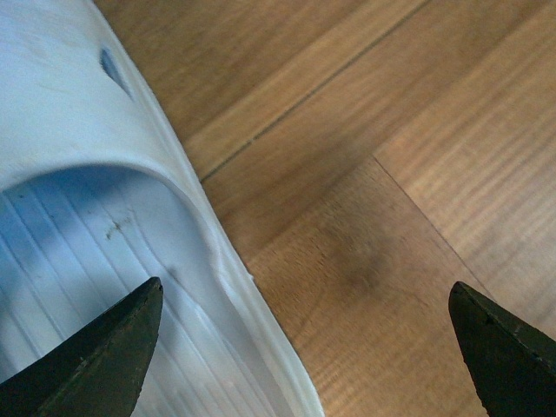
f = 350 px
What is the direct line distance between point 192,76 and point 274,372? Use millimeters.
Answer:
Roughly 118 millimeters
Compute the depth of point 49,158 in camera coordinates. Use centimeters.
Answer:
Roughly 6.9 centimeters
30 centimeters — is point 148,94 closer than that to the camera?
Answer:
Yes
